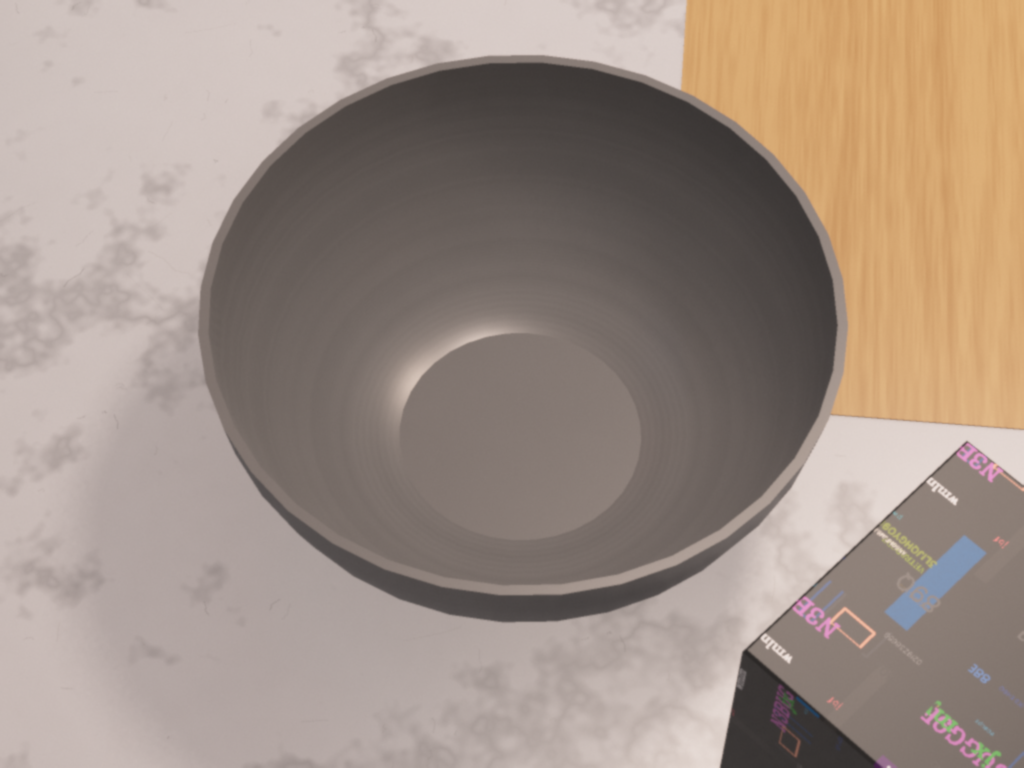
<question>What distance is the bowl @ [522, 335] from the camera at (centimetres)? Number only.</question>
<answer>81.4</answer>
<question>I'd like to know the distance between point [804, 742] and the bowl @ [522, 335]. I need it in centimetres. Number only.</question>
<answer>29.4</answer>
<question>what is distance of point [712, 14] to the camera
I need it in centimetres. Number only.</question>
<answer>89.2</answer>
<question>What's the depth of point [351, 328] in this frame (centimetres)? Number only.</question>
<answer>80.1</answer>
